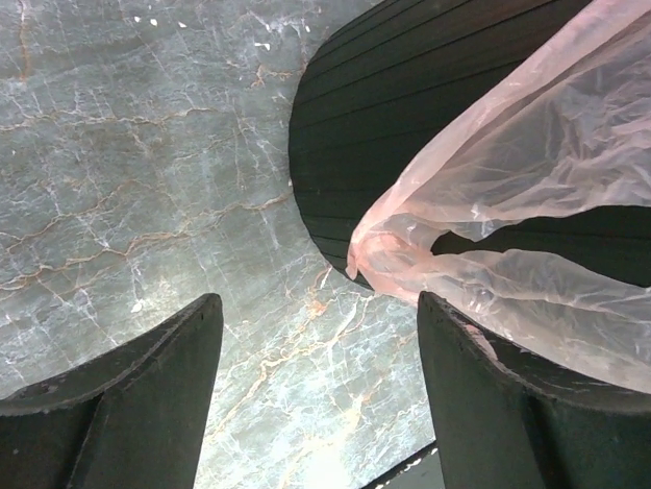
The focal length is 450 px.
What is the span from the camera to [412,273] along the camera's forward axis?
171mm

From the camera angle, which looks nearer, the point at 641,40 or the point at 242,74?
the point at 641,40

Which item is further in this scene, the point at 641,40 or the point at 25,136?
the point at 25,136

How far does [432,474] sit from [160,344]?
0.327 m

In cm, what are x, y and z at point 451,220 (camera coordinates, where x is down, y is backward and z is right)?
(-0.8, -15.1, 4.2)

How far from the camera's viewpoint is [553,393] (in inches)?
2.72

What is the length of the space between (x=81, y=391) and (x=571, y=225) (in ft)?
0.415

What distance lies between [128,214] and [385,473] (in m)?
0.255

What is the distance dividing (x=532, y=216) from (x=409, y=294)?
0.060 metres

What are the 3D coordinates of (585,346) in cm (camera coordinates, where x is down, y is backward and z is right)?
(2.8, -12.3, 7.2)

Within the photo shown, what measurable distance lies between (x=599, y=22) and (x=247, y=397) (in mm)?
226

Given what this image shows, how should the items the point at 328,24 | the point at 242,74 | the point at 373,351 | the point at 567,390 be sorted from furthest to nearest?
the point at 373,351 > the point at 328,24 > the point at 242,74 > the point at 567,390

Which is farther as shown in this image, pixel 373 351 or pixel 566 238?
pixel 373 351

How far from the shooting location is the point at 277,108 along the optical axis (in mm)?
251

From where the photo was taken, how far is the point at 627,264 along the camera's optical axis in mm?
117

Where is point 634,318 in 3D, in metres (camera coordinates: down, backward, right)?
(0.019, -0.113, 0.078)

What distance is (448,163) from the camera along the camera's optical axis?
15.0 centimetres

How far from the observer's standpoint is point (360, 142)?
0.659 feet

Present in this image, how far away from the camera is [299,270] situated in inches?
10.46

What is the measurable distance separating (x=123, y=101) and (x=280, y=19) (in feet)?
0.333

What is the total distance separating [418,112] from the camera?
0.172 m

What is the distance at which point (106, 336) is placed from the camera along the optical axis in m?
0.201

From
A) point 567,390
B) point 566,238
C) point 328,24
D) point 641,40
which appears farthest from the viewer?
point 328,24
